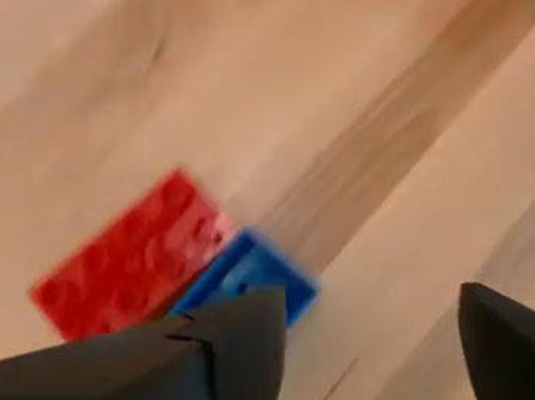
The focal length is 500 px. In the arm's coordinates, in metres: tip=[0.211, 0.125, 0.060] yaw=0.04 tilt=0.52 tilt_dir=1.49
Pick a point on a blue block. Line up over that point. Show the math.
Blue block: at (248, 276)
Going straight down, the gripper lands at: (344, 307)
Gap right in the picture: about -0.032 m
Gap up in the picture: about 0.009 m
Picture right, in the arm's axes = (cos(yaw), sin(yaw)) = (cos(0.04), sin(0.04)) = (0.999, 0.040)
Picture up, in the arm's axes = (-sin(yaw), cos(yaw)) = (-0.040, 0.999)
Move = gap right * picture right + gap up * picture up = -0.032 * (0.999, 0.040) + 0.009 * (-0.040, 0.999) = (-0.032, 0.008) m
Target = tip + move = (0.211, 0.125) + (-0.032, 0.008) = (0.179, 0.133) m
Distance to move = sqrt((-0.032)^2 + 0.008^2) = 0.033 m
Already lined up (within 0.02 m)? 0.033 >= 0.02, so no
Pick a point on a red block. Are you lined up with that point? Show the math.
Red block: at (131, 259)
Going straight down, the gripper lands at: (344, 307)
Gap right in the picture: about -0.068 m
Gap up in the picture: about 0.014 m
Picture right, in the arm's axes = (cos(yaw), sin(yaw)) = (cos(0.04), sin(0.04)) = (0.999, 0.040)
Picture up, in the arm's axes = (-sin(yaw), cos(yaw)) = (-0.040, 0.999)
Move = gap right * picture right + gap up * picture up = -0.068 * (0.999, 0.040) + 0.014 * (-0.040, 0.999) = (-0.068, 0.011) m
Target = tip + move = (0.211, 0.125) + (-0.068, 0.011) = (0.143, 0.136) m
Distance to move = sqrt((-0.068)^2 + 0.011^2) = 0.069 m
Lined up (within 0.02 m)? 0.069 >= 0.02, so no
